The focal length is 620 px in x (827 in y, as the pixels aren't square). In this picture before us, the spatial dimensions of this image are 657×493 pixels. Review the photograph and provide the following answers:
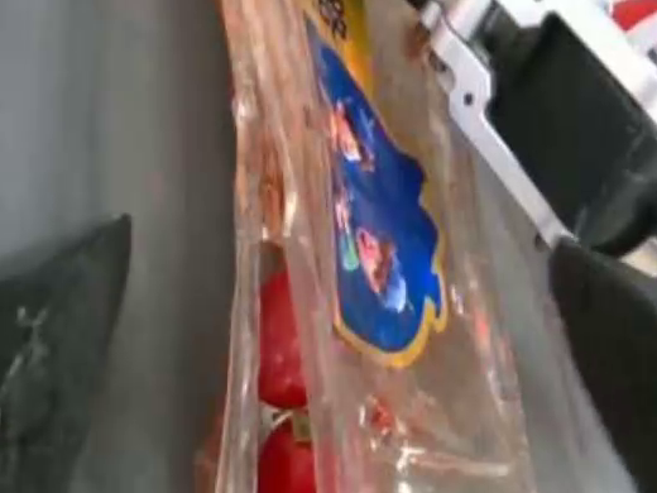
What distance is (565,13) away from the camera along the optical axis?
0.14 metres

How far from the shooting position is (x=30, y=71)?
4.51 inches

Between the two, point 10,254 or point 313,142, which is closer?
point 10,254

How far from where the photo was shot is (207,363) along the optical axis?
5.07 inches

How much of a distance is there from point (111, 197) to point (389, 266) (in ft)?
0.20

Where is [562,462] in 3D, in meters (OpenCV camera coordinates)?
(0.096, 0.066, 0.257)

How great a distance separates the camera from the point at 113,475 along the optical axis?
0.345 ft

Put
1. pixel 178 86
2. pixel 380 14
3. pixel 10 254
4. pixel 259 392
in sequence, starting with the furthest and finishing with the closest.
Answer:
pixel 380 14
pixel 178 86
pixel 259 392
pixel 10 254

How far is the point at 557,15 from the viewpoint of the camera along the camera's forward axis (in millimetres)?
141

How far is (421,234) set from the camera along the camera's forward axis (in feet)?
0.50

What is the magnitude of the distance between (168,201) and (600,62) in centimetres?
9.7

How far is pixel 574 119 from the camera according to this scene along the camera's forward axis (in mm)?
142

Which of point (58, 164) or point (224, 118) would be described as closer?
point (58, 164)

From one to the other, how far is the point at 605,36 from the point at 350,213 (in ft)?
0.21

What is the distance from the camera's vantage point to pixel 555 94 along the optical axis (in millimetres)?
144

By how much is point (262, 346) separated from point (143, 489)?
1.21 inches

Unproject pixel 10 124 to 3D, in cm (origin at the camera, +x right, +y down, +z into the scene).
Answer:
(-5.7, -1.7, 10.8)

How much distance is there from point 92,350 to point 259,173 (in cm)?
4.1

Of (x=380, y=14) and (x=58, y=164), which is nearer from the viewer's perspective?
(x=58, y=164)

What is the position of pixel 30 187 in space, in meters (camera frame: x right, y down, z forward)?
(-0.053, -0.008, 0.108)

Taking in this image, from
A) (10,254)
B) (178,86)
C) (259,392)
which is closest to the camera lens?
(10,254)

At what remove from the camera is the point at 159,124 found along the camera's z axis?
0.450 feet
